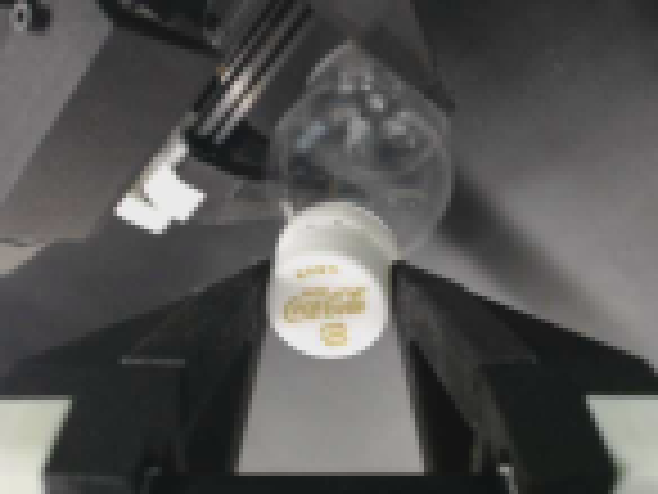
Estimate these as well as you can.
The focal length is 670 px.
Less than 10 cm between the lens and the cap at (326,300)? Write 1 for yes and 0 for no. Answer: 0
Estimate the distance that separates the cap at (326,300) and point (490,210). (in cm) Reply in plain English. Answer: Approximately 21.7 cm.
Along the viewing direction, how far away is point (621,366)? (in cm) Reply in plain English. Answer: The camera is 8.6 cm from point (621,366).
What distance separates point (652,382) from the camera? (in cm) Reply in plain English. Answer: About 8.2 cm from the camera.
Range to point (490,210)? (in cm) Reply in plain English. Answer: About 36.3 cm.
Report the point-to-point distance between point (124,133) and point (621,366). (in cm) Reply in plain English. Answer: I get 11.2 cm.
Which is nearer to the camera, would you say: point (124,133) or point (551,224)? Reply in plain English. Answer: Looks like point (124,133).
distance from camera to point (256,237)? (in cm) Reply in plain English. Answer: About 39.1 cm.
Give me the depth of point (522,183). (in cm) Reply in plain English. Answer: Its depth is about 35.3 cm.
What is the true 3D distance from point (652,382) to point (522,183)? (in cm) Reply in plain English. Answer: It's about 28.4 cm.
